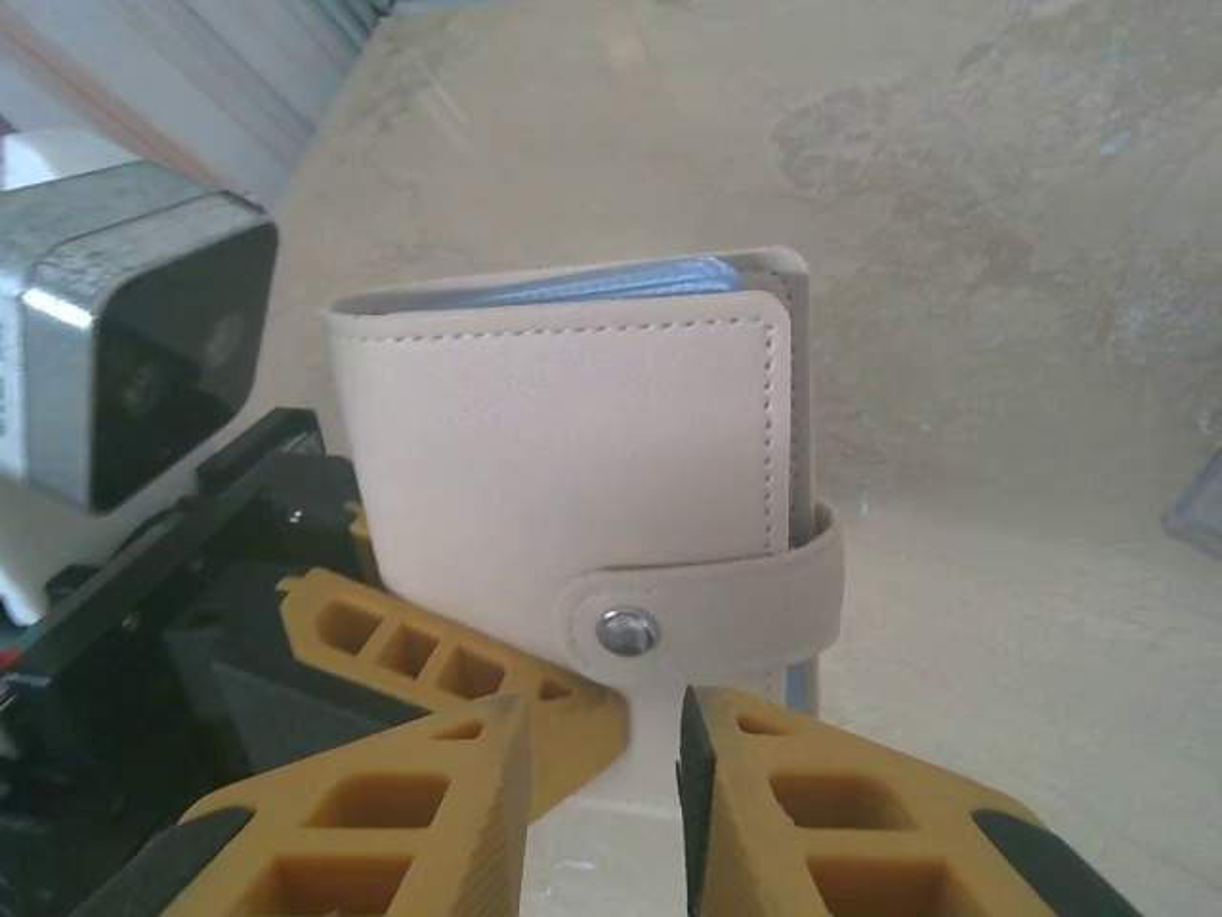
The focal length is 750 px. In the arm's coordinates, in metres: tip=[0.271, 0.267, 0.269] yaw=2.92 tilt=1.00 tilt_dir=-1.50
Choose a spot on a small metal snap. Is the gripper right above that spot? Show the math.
Small metal snap: at (625, 631)
Where the gripper would land: (876, 799)
Error right in the picture ≈ -0.007 m
Error up in the picture ≈ 0.018 m
Picture right, in the arm's axes = (cos(yaw), sin(yaw)) = (cos(2.92), sin(2.92)) = (-0.976, 0.220)
Picture up, in the arm's axes = (-sin(yaw), cos(yaw)) = (-0.220, -0.976)
Move = error right × picture right + error up × picture up = -0.007 × (-0.976, 0.220) + 0.018 × (-0.220, -0.976) = (0.003, -0.019) m
New position = tip + move = (0.271, 0.267) + (0.003, -0.019) = (0.274, 0.248) m
Distance to move = √(0.003² + (-0.019)²) = 0.019 m
Lined up (within 0.02 m)? 0.019 < 0.02, so yes
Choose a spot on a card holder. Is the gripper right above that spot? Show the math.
Card holder: at (579, 467)
Where the gripper would land: (876, 799)
Error right in the picture ≈ -0.006 m
Error up in the picture ≈ 0.039 m
Picture right, in the arm's axes = (cos(yaw), sin(yaw)) = (cos(2.92), sin(2.92)) = (-0.976, 0.220)
Picture up, in the arm's axes = (-sin(yaw), cos(yaw)) = (-0.220, -0.976)
Move = error right × picture right + error up × picture up = -0.006 × (-0.976, 0.220) + 0.039 × (-0.220, -0.976) = (-0.003, -0.039) m
New position = tip + move = (0.271, 0.267) + (-0.003, -0.039) = (0.268, 0.228) m
Distance to move = √((-0.003)² + (-0.039)²) = 0.039 m
Lined up (within 0.02 m)? 0.039 ≥ 0.02, so no
